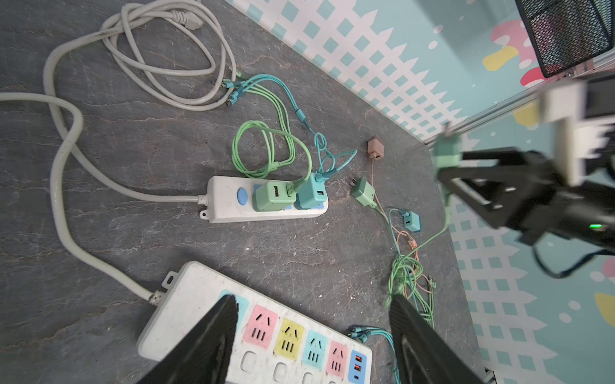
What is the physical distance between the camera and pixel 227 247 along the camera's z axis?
0.908 feet

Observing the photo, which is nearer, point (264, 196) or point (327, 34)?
point (264, 196)

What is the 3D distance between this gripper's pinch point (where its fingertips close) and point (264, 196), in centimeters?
17.7

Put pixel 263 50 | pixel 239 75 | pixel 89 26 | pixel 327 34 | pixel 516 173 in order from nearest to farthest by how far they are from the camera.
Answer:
pixel 516 173 < pixel 89 26 < pixel 239 75 < pixel 263 50 < pixel 327 34

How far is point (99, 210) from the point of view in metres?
0.212

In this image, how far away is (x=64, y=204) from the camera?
199 millimetres

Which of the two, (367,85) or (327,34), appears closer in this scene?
(327,34)

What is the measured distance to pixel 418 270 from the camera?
20.87 inches

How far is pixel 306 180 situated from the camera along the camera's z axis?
280mm

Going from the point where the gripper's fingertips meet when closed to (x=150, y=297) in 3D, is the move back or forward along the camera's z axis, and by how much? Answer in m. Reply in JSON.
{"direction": "forward", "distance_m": 0.110}

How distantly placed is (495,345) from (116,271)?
92.2 cm

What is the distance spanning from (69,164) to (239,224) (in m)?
0.177

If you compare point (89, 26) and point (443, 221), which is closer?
point (89, 26)

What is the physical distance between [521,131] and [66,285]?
3.451 ft

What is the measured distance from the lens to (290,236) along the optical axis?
340 mm

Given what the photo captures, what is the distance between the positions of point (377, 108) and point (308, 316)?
0.642 metres

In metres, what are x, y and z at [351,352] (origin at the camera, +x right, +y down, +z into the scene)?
(0.057, 0.225, 0.310)

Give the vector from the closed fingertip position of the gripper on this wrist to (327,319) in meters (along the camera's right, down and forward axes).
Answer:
(0.026, 0.146, 0.242)

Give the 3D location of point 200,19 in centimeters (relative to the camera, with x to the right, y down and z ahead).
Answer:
(-17.2, -24.1, 33.4)

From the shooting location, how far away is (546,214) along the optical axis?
0.662 feet

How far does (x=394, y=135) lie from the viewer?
699 millimetres

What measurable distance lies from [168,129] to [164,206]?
0.310 feet

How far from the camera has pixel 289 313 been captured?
0.269m

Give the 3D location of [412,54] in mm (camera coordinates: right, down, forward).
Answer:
(266, -323, 569)

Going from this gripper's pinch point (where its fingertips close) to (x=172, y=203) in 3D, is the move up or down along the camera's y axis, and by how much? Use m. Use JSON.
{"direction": "up", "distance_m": 0.031}

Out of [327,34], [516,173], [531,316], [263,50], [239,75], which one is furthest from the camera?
[531,316]

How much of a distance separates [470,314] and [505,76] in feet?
2.228
